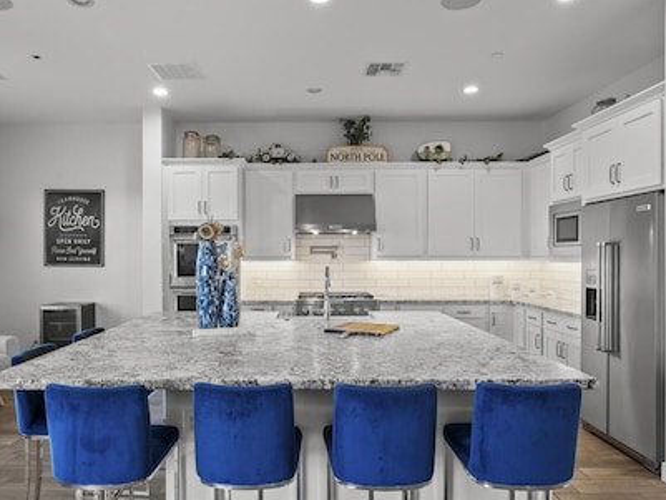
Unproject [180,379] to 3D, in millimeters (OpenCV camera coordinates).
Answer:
(-564, 477, 1943)

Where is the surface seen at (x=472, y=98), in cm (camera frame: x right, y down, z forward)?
(139, -152, 559)

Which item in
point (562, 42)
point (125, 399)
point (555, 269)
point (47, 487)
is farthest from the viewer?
point (555, 269)

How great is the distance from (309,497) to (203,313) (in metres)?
1.19

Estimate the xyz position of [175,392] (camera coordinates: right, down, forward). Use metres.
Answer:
(-0.73, 0.66, 2.45)

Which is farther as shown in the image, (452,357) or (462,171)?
(462,171)

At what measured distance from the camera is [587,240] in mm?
4414

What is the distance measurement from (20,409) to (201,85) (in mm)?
3426

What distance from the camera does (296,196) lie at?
6023mm

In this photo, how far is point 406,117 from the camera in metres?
6.24

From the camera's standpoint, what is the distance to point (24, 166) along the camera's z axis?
6177mm

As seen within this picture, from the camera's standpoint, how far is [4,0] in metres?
3.22

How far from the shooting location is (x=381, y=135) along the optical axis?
6.42m

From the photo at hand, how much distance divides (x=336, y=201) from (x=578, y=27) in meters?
2.86

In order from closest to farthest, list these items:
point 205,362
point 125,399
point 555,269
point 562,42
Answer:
point 125,399 → point 205,362 → point 562,42 → point 555,269

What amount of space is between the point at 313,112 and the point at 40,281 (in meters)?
3.76

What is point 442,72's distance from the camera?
4747 mm

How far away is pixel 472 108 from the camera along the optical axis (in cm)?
598

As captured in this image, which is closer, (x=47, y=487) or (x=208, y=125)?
(x=47, y=487)

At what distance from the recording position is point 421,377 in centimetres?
201

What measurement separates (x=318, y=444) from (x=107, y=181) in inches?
192

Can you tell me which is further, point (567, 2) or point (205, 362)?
point (567, 2)

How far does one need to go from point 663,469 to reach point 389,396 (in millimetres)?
2571
